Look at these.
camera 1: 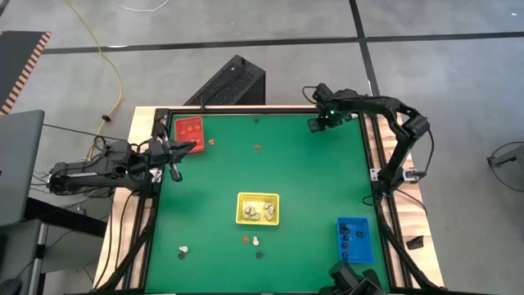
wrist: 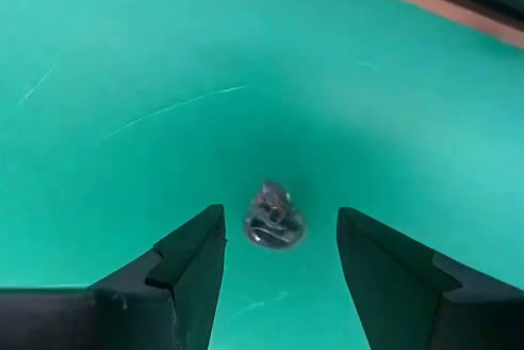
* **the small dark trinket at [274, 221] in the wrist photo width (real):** 2.3 centimeters
